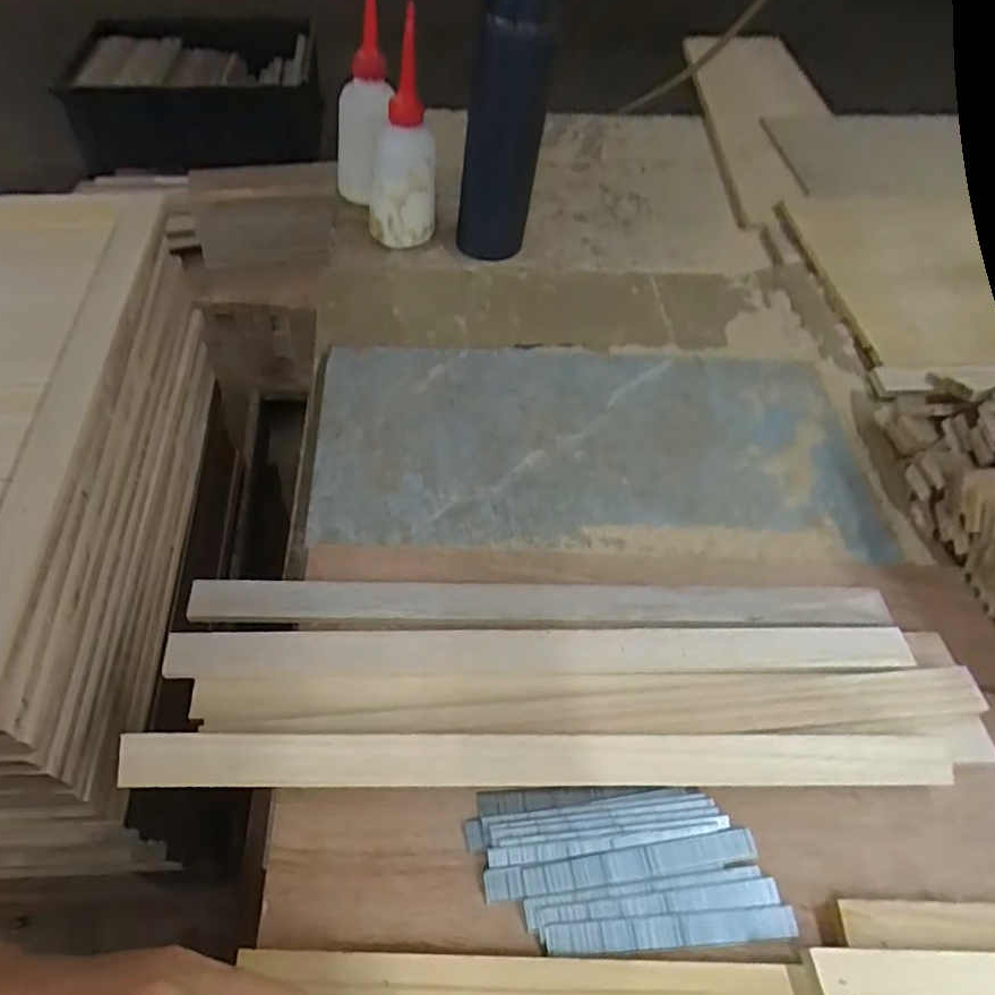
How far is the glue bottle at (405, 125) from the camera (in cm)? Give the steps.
Endpoints: (408, 3), (408, 249)
Real size ~ 20.6 cm
Size in the image = 249 - 3 = 246 px
Focal length ~ 660 px
Distance from the camera = focal length * real size / size in the image = 660 * 20.6 / 246 = 55.3 cm
